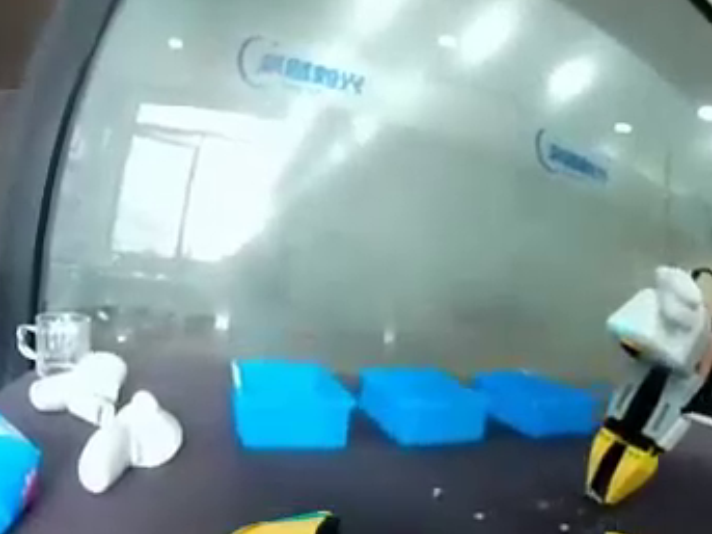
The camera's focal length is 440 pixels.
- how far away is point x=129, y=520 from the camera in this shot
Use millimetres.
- about 234 mm
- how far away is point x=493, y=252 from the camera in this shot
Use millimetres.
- about 877 mm
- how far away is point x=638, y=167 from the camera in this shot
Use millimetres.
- about 1016 mm
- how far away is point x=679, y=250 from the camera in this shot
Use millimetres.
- about 1092 mm
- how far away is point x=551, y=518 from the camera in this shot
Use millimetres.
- about 286 mm
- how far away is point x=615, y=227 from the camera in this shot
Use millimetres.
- about 990 mm
